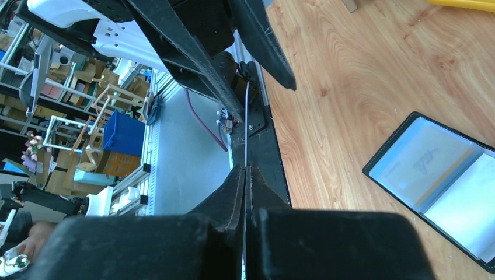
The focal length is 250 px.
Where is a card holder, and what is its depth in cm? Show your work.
Position in the image: (430, 166)
Edge pixels: (427, 222), (487, 146)
Apparent span = √((487 - 427)² + (222 - 146)²) = 97 px
Real span ≈ 10.2 cm
Depth = focal length · real span / apparent span = 250 · 10.2 / 97 = 26.3 cm
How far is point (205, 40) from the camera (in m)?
0.197
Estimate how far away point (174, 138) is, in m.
0.792
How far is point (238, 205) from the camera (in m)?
0.084
